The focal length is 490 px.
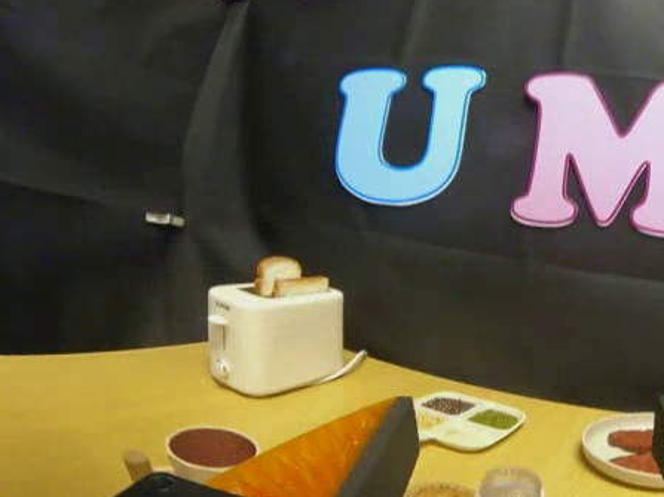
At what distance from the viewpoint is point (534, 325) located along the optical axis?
74.1 cm

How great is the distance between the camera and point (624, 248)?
65.2 cm

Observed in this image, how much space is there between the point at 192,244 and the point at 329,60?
0.637 metres

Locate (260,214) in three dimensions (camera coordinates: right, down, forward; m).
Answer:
(-0.173, -0.086, 1.155)

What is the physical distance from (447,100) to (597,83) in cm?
28.5

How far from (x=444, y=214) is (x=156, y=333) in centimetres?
89.5

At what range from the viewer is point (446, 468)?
0.417 meters

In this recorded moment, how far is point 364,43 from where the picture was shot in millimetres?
1007

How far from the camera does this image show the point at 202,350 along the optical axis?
856mm

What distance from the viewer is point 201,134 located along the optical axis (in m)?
1.288

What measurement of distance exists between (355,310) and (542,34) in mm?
705

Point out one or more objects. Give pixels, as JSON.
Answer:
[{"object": "yellow wooden desk", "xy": [60, 422]}]

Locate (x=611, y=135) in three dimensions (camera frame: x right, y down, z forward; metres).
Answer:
(0.439, -0.210, 0.667)

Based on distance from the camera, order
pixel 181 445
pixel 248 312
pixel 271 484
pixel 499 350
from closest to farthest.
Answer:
pixel 271 484
pixel 181 445
pixel 248 312
pixel 499 350

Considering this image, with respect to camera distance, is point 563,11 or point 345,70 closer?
point 563,11

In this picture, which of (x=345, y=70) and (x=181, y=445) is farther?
(x=345, y=70)

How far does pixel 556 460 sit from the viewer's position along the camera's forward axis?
1.337 ft

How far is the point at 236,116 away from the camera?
1266 millimetres
